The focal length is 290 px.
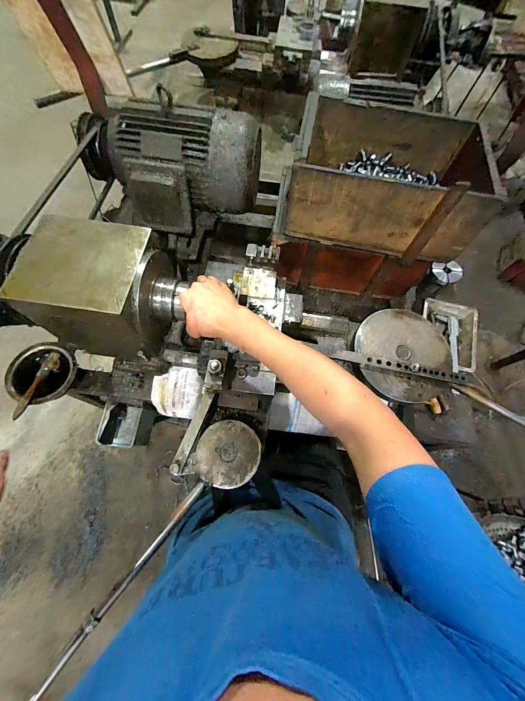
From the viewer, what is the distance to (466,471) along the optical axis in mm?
1298

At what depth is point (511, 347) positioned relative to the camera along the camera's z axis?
4.785 feet

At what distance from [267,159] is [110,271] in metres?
0.831

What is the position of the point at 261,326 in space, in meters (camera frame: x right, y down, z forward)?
(-0.001, -0.031, 0.369)

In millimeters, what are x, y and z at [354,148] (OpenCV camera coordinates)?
(205, -448, 634)

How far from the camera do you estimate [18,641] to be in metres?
1.005

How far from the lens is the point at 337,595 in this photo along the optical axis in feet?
0.752

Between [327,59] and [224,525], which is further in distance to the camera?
[327,59]

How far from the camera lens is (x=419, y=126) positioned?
59.2cm

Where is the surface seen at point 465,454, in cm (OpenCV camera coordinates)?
(92.5, 47.4, 130.3)

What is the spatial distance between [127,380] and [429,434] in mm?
700

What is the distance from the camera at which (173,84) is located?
3.680 feet

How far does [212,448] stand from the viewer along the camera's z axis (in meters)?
0.449

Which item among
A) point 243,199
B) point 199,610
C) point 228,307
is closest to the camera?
point 199,610

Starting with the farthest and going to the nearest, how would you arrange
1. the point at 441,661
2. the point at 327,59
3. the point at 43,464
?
the point at 43,464 > the point at 327,59 > the point at 441,661

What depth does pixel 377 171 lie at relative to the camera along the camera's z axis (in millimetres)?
625

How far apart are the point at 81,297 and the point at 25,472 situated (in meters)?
1.283

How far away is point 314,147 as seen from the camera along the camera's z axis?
25.22 inches

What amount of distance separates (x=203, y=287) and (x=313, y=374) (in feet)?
0.652

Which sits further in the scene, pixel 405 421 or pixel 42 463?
pixel 42 463

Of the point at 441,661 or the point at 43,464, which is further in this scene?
the point at 43,464

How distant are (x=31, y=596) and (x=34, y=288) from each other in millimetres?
1312

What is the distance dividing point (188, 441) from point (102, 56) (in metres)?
0.876
